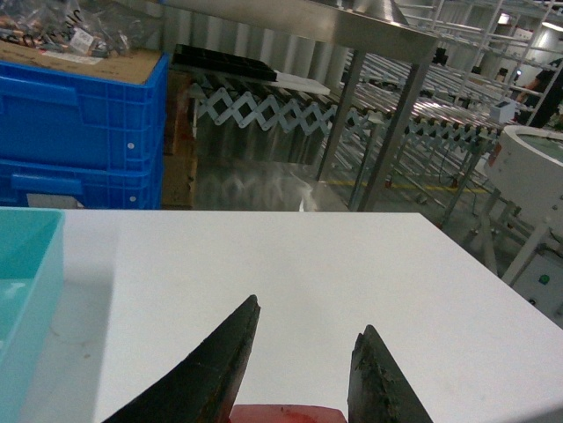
In this picture, how far from the camera is the blue box at pixel <26, 300>?
A: 29.5 centimetres
B: 17.5 centimetres
=> A
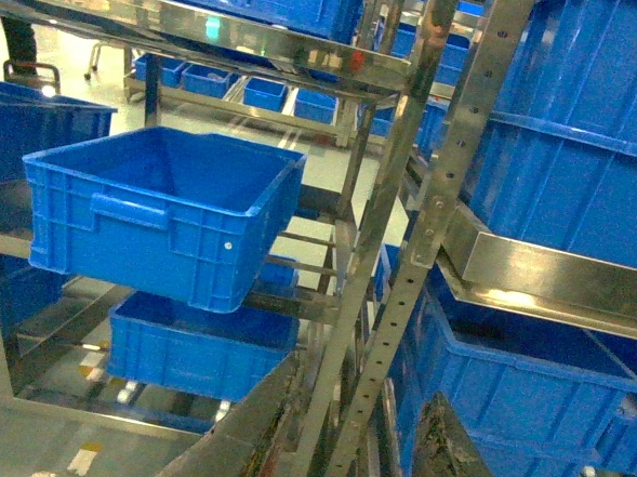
In this picture, how far from the camera is the perforated post at pixel <433, 197>?
A: 114.8 centimetres
B: 23.9 centimetres
C: 68.0 centimetres
D: 40.3 centimetres
=> C
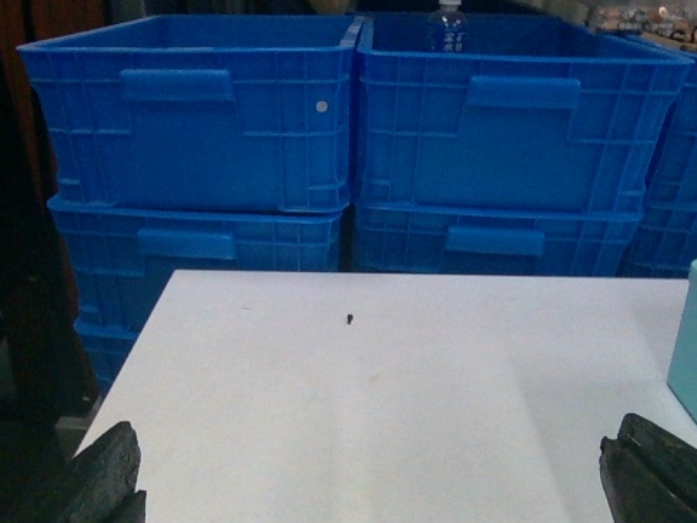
In this picture, how far from the camera is pixel <481, 498>?
A: 35.0 centimetres
B: 66.4 centimetres
=> A
